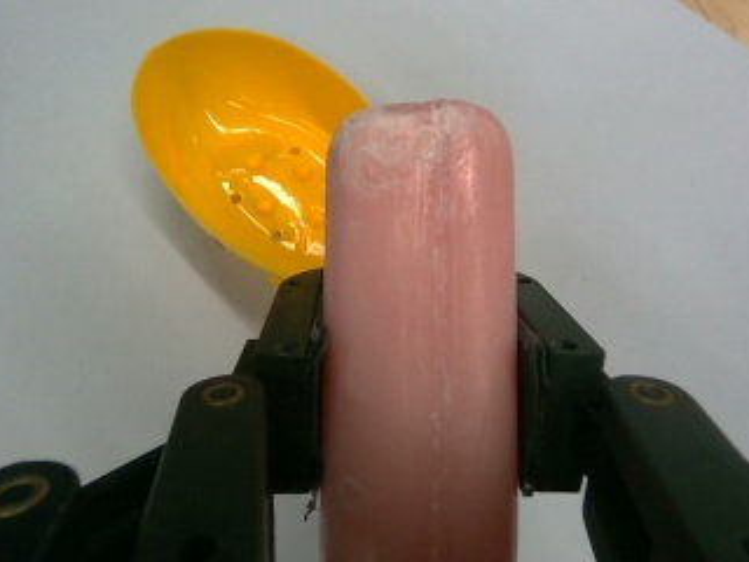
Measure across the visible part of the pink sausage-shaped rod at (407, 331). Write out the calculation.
Real size ≈ 2.8 cm
Endpoints: (331, 331), (513, 331)
Size in the image = 513 − 331 = 182 px
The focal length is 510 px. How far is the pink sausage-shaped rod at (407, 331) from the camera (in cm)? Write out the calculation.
Depth = focal length × real size / size in the image = 510 × 2.8 / 182 = 7.8 cm
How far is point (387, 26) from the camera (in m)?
0.260
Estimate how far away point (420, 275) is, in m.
0.075
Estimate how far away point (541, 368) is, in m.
0.075
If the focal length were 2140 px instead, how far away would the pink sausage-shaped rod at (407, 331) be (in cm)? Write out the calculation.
Depth = focal length × real size / size in the image = 2140 × 2.8 / 182 = 32.9 cm
